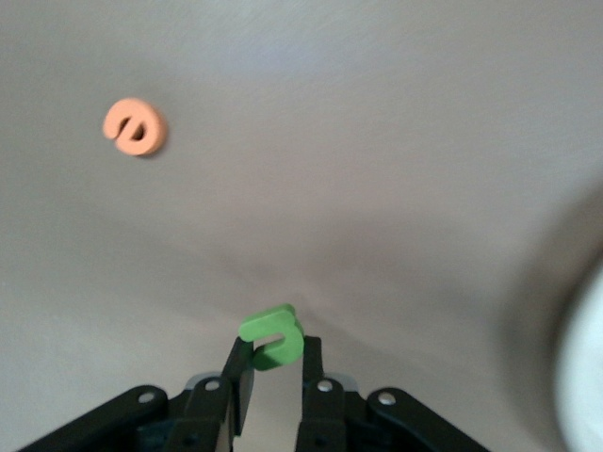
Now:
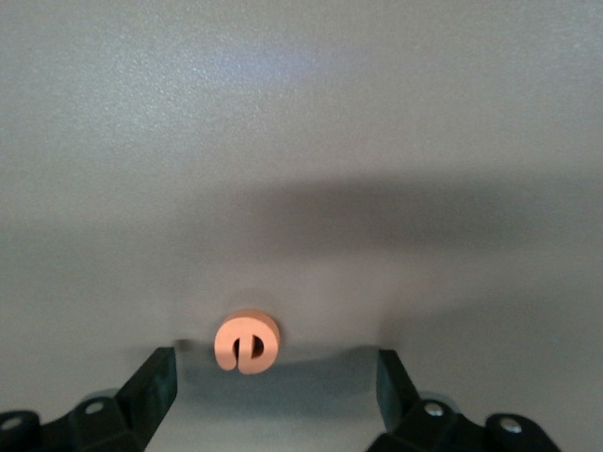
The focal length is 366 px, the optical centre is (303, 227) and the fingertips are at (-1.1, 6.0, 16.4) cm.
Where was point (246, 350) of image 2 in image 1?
[127, 129]
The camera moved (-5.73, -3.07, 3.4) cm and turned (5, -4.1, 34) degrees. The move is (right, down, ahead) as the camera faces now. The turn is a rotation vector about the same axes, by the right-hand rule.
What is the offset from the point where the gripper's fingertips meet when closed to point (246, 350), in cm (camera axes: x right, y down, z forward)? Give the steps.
Match in image 1: (127, 129)
Lens distortion: small
Without the rotation = (127, 129) rotated by (-5, 4.1, -34) degrees = (144, 266)
Shift in x = 144 − 246 = -102 px
Pixels from centre = 144 − 303 = -159 px
Depth = (focal length × move right − pixels from centre × move ahead) ÷ shift = (366 × (-5.73) − (-159) × 3.4) ÷ (-102) = (-2097.18 − (-540.6)) ÷ (-102) = -1556.58 ÷ (-102) = 15.3 cm
Right of the camera = (x − centre x) × depth ÷ focal length = (246 − 303) × 15.3 ÷ 366 = -2.4 cm
Down from the camera = (y − centre y) × depth ÷ focal length = (350 − 227) × 15.3 ÷ 366 = 5.1 cm
Offset = (right, down, depth) − fingertips = (-2.4, 5.1, 15.3) − (-1.1, 6.0, 16.4) = (-1.3, -0.9, -1.1) cm
If I closed now, would that point be between the fingertips? yes
